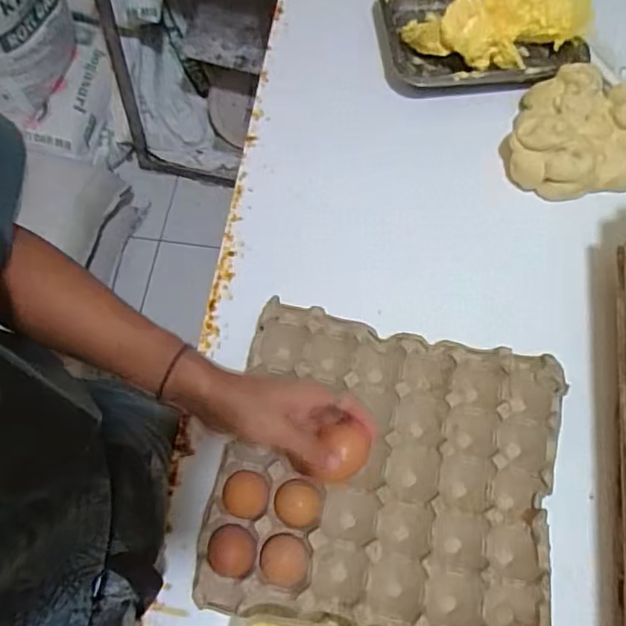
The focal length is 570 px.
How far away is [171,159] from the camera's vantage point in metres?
1.70

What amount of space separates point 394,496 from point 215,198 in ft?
4.24

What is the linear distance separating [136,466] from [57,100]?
1.36m

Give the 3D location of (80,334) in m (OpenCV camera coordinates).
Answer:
(-0.175, 0.017, 0.428)

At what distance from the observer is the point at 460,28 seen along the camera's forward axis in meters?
0.73

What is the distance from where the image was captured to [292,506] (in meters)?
0.50

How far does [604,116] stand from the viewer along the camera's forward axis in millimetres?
700

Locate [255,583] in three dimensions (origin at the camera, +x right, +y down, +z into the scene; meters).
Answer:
(-0.050, 0.235, 0.483)

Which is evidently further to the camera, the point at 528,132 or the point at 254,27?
the point at 254,27

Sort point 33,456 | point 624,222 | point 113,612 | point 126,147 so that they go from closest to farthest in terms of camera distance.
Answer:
1. point 33,456
2. point 113,612
3. point 624,222
4. point 126,147

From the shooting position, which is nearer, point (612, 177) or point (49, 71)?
point (612, 177)

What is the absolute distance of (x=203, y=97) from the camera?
177.4 cm

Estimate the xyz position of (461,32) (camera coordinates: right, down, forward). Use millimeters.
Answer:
(187, -352, 727)

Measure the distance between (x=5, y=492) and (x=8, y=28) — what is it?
1385 mm

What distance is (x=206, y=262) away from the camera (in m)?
1.59

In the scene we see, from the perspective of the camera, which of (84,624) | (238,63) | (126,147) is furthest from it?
(126,147)

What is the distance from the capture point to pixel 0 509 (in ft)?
0.95

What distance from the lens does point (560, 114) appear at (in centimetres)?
68.7

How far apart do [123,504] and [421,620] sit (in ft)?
0.87

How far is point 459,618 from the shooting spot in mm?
484

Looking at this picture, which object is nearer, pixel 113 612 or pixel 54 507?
pixel 54 507

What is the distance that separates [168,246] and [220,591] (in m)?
1.21

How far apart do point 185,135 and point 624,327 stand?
141.8 centimetres
